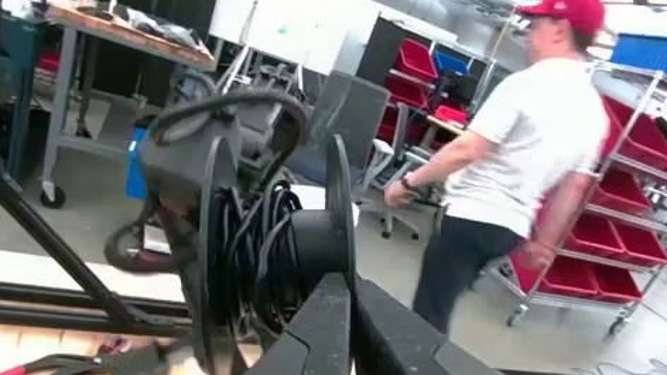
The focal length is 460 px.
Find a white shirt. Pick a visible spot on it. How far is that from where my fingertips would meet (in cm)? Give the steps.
Where the fingertips would meet: at (351, 295), depth ≈ 10.9 cm
White shirt: at (541, 120), depth ≈ 159.3 cm
Ahead = object depth - fingertip depth = 159.3 - 10.9 = 148.4 cm
Right of the fingertips ≈ 81.1 cm
Down from the fingertips ≈ -35.7 cm
Distance = √(ahead² + right² + down²) = √(148.4² + 81.1² + (-35.7)²) = 172.8 cm
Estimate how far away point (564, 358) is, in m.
2.888
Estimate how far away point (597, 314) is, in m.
3.767
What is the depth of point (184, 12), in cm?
395.6
